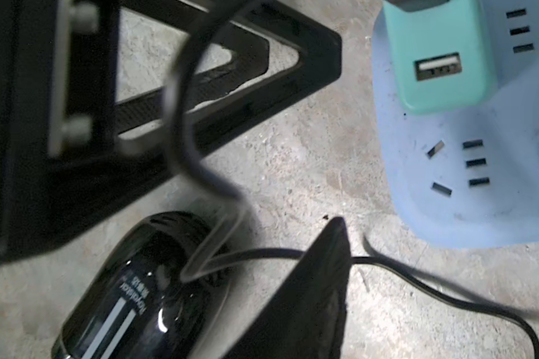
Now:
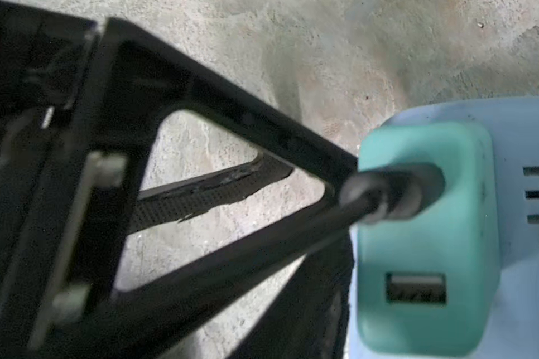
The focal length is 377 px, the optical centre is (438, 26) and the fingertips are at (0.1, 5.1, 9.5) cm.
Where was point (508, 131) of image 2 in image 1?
out of view
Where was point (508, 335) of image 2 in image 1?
[506, 132]
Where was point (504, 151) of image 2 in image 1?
[490, 2]
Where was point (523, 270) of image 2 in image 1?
[515, 87]
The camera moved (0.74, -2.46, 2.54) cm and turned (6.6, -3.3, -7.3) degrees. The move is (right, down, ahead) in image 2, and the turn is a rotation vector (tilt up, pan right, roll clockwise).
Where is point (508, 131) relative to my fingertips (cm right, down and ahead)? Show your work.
Same point in image 1: out of view, so can't triangulate
Estimated depth ≈ 11.7 cm
Right of the camera ≈ 2.2 cm
Down from the camera ≈ 3.0 cm
From the fingertips = (right, down, depth) - fingertips = (2.2, 3.0, 11.7) - (0.1, 5.1, 9.5) = (2.1, -2.1, 2.2) cm
Would the fingertips close on that exact spot? no
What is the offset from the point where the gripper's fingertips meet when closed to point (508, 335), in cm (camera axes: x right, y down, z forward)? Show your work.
Same point in image 1: (506, 132)
Lens distortion: small, but non-square pixels can throw off triangulation
Estimated depth ≈ 10.3 cm
Right of the camera ≈ 1.9 cm
Down from the camera ≈ 7.9 cm
From the fingertips = (right, down, depth) - fingertips = (1.9, 7.9, 10.3) - (0.1, 5.1, 9.5) = (1.8, 2.8, 0.8) cm
Would the fingertips close on that exact spot? no
